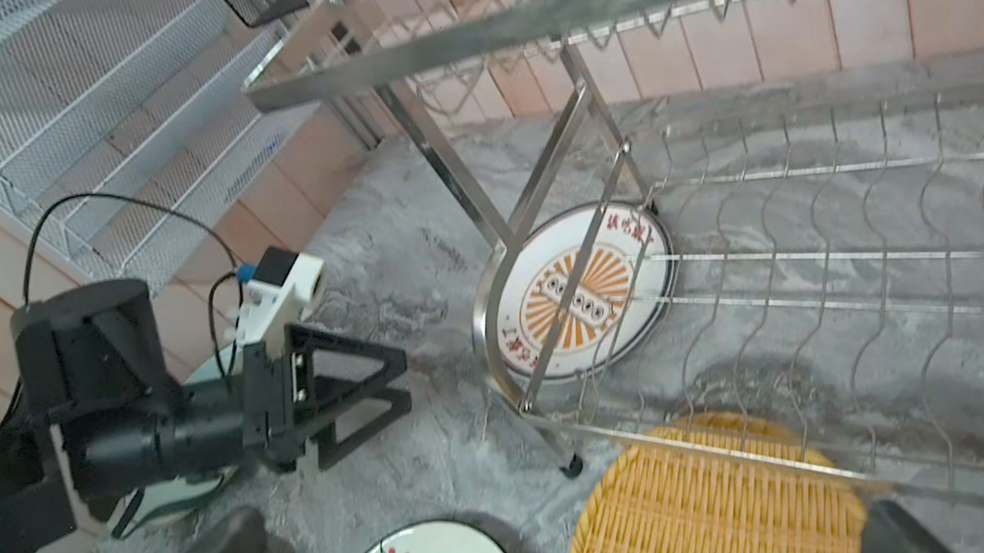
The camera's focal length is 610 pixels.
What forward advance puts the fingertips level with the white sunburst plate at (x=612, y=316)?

35.1 centimeters.

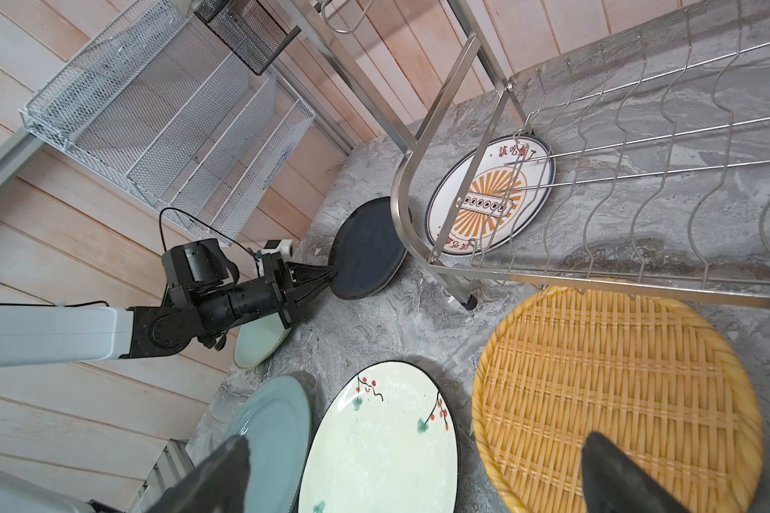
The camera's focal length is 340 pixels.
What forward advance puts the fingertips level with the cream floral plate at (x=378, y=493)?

13.0 centimeters.

